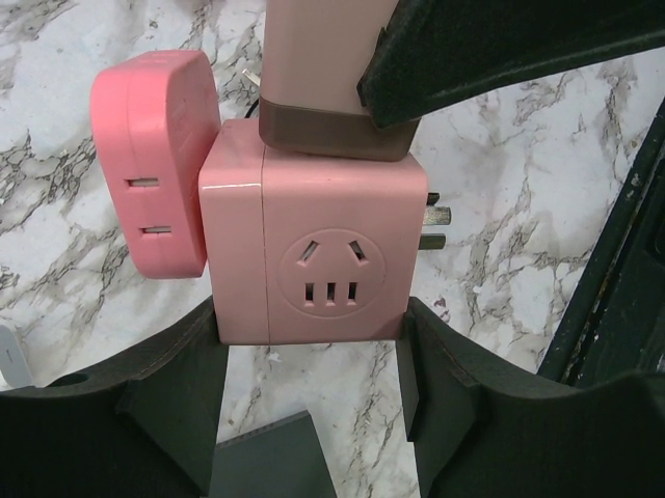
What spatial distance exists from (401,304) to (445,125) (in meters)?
0.277

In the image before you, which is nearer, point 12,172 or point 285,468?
point 285,468

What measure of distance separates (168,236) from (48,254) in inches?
9.25

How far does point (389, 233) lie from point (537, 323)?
0.875 feet

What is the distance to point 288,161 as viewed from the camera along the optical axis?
4.25 inches

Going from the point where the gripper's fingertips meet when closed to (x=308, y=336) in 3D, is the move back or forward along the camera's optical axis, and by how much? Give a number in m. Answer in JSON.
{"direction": "back", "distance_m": 0.021}

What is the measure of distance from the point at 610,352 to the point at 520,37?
13.13 inches

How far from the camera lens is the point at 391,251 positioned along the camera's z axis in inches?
4.55

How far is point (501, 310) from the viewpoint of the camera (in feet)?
1.062

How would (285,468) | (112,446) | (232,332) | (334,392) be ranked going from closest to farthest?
(112,446), (232,332), (285,468), (334,392)

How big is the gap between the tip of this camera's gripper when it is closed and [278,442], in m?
0.146

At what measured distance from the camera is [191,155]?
0.107 metres

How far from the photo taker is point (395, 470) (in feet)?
0.924

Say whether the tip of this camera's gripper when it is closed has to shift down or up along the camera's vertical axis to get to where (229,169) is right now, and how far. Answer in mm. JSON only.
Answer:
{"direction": "up", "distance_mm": 40}

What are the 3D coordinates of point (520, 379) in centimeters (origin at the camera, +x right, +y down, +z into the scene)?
(3.4, 2.3, 7.5)

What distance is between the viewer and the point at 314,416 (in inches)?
11.10

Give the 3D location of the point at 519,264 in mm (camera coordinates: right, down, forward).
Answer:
(152, 8, 336)

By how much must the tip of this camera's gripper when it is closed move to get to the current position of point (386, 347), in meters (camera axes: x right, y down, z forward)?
(0.044, 0.050, 0.153)

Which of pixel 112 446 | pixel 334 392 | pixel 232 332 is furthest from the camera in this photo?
pixel 334 392

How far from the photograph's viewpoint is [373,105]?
0.092 m

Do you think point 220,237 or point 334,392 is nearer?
point 220,237

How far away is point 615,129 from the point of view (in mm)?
389

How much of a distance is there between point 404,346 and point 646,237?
34.6cm

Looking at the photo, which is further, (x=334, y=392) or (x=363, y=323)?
(x=334, y=392)

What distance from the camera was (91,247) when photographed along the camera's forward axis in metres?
0.286

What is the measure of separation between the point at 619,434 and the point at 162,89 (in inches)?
4.04

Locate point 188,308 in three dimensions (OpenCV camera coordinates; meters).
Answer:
(-0.104, 0.038, 0.286)
